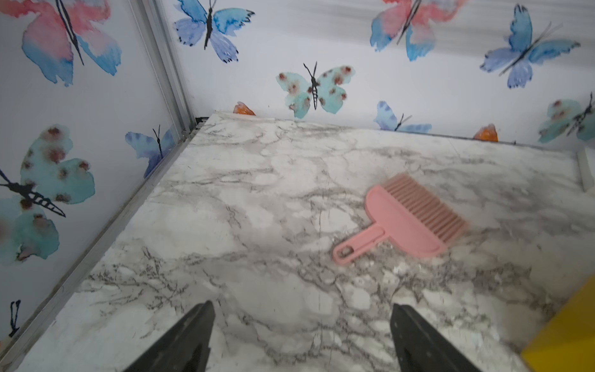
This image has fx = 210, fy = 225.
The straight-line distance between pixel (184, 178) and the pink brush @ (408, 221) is 0.323 meters.
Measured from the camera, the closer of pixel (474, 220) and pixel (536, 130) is pixel (474, 220).
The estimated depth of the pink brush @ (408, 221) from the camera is 0.282 meters.
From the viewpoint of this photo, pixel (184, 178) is 0.322 meters away.
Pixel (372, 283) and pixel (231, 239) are 0.169 meters apart.
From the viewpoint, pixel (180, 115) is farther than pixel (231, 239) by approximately 0.201 meters.
